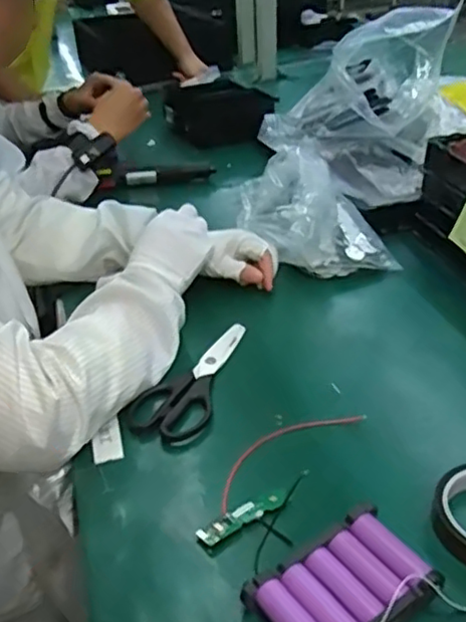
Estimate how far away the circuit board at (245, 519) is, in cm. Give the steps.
Edge pixels: (199, 542), (286, 491)
Physical size across the view ≈ 7.9 cm
Apparent size = √((286 − 199)² + (542 − 491)²) = 101 px
Focal length ≈ 640 px
Distance from the camera = focal length × physical size ÷ apparent size = 640 × 7.9 ÷ 101 = 50.1 cm
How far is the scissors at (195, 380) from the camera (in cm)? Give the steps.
Edge pixels: (127, 422), (246, 331)
Physical size across the view ≈ 15.3 cm
Apparent size = √((246 − 127)² + (422 − 331)²) = 150 px
Distance from the camera = focal length × physical size ÷ apparent size = 640 × 15.3 ÷ 150 = 65.3 cm
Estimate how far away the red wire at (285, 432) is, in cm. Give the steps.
Edge pixels: (220, 513), (363, 415)
Physical size across the view ≈ 15.2 cm
Apparent size = √((363 − 220)² + (513 − 415)²) = 173 px
Distance from the camera = focal length × physical size ÷ apparent size = 640 × 15.2 ÷ 173 = 56.2 cm
